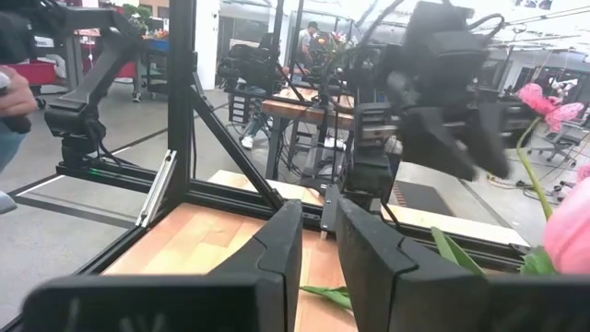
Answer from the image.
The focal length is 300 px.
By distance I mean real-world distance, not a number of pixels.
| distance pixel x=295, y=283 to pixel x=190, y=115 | 0.52 meters. |
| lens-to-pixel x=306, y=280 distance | 0.45 meters. |
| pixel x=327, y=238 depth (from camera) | 0.56 meters. |
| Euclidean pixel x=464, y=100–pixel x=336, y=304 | 0.31 meters. |
